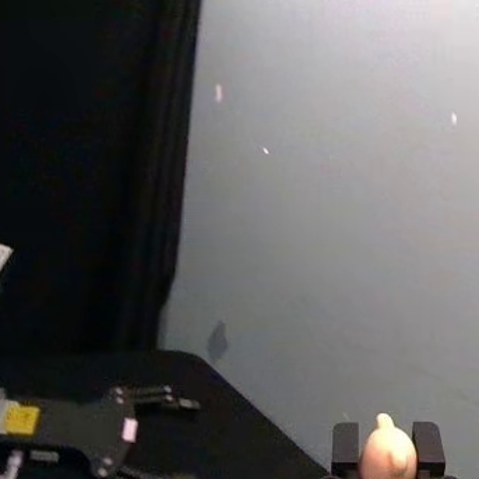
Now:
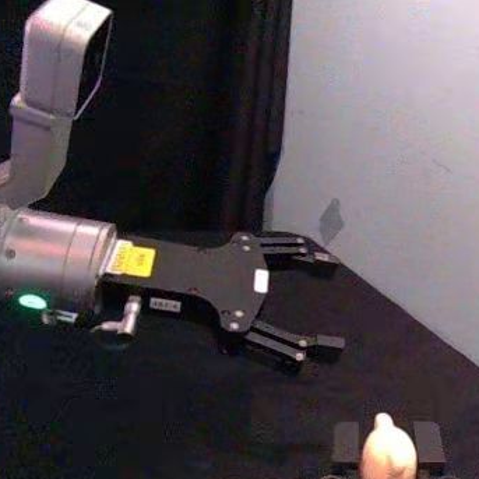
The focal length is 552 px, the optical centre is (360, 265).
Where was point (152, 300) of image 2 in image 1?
[33, 453]
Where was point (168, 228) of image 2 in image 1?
[61, 347]
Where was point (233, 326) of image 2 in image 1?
[102, 472]
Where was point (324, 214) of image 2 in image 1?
[212, 335]
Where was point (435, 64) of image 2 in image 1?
[299, 219]
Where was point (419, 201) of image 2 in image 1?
[288, 331]
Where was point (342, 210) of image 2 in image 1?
[227, 333]
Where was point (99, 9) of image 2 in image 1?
[3, 249]
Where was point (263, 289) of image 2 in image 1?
[130, 437]
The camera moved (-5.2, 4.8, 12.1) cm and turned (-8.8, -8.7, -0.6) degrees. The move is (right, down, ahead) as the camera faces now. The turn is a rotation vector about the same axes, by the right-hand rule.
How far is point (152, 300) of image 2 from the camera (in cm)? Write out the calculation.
Match in image 1: (33, 453)
Lens distortion: small
Without the rotation = (33, 453) rotated by (8.8, 8.7, 0.6) degrees = (146, 350)
Parallax in y = 350 − 300 = 50 px
Pixels from centre = 350 − 265 = 85 px
Depth = (focal length × move down − pixels from centre × move ahead) ÷ parallax = (552 × 4.8 − 85 × 12.1) ÷ 50 = (2649.6 − 1028.5) ÷ 50 = 1621.1 ÷ 50 = 32.4 cm
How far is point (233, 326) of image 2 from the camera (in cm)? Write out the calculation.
Match in image 1: (102, 472)
Lens distortion: small
Without the rotation = (102, 472) rotated by (8.8, 8.7, 0.6) degrees = (205, 369)
Parallax in y = 369 − 326 = 43 px
Pixels from centre = 369 − 265 = 104 px
Depth = (focal length × move down − pixels from centre × move ahead) ÷ parallax = (552 × 4.8 − 104 × 12.1) ÷ 43 = (2649.6 − 1258.4) ÷ 43 = 1391.2 ÷ 43 = 32.4 cm
